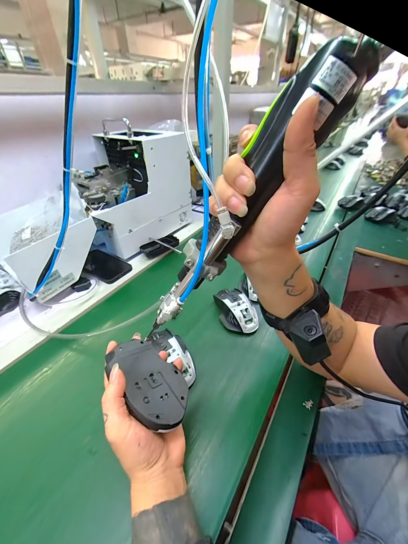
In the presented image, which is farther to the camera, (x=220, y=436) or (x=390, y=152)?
(x=390, y=152)

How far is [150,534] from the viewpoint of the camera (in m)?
0.19

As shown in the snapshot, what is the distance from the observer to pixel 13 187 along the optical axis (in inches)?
21.59

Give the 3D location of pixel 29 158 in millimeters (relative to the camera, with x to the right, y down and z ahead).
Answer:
(-432, -281, 549)

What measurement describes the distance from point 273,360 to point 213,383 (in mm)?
119

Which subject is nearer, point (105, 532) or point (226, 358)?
point (105, 532)

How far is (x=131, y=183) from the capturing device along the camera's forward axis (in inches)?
25.65

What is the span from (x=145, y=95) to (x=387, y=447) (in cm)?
109.1

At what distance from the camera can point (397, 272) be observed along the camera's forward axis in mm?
646

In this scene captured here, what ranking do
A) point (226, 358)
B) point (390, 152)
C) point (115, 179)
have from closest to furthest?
point (226, 358)
point (115, 179)
point (390, 152)

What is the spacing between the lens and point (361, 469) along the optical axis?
38.3cm

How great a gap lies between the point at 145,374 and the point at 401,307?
1.22 m

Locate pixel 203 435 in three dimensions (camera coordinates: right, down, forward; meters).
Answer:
(-0.001, 0.228, 0.309)

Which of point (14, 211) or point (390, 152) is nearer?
point (14, 211)

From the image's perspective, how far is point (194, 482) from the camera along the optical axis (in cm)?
26.6

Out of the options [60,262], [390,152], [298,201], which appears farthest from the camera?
[390,152]

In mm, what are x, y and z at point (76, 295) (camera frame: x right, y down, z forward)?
(-300, 56, 520)

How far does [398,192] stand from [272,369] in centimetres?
96.1

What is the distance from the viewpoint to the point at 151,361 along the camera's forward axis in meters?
0.28

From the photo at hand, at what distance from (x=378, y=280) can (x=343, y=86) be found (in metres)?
0.72

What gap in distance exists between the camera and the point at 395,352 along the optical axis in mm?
255

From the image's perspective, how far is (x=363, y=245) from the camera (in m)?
0.71

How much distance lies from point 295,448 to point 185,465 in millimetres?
142
